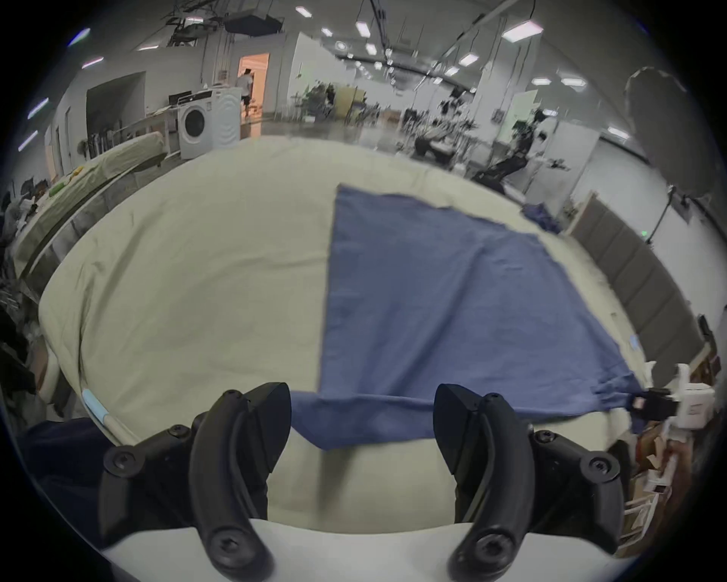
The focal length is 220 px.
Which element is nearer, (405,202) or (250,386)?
(250,386)

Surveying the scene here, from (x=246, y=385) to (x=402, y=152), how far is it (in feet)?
13.721

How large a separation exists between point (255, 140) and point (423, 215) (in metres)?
0.847

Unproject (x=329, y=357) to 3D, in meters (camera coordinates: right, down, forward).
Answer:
(-0.029, 0.058, 0.182)

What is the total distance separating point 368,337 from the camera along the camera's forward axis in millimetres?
202

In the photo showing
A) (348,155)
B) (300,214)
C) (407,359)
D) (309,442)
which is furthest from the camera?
(348,155)

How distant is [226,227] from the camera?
0.274 metres

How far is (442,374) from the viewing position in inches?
7.43

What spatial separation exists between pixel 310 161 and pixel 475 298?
57.9cm

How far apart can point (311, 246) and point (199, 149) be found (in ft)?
8.921

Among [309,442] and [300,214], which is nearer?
[309,442]

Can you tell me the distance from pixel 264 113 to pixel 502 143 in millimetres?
6559

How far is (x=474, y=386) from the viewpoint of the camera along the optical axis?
185 millimetres

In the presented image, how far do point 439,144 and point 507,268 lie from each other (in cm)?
402.6

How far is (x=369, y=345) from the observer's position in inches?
7.71

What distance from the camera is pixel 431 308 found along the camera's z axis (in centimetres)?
24.5

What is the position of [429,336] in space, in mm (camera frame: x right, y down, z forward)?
(69, 47, 215)

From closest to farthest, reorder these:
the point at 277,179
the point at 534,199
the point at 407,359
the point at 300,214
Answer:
the point at 407,359 < the point at 300,214 < the point at 277,179 < the point at 534,199

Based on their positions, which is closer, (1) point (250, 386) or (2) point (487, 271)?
(1) point (250, 386)

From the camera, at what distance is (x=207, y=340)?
0.533 feet

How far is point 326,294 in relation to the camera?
229 mm

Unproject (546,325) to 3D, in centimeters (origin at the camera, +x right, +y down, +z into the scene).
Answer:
(30.9, 5.6, 27.3)

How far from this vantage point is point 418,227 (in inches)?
14.88
